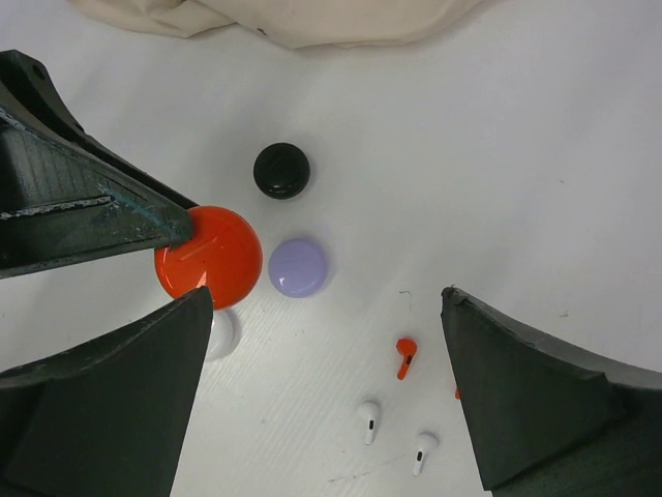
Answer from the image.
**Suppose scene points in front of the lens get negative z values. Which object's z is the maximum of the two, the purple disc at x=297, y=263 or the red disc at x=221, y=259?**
The red disc.

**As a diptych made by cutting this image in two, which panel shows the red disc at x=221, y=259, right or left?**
Left.

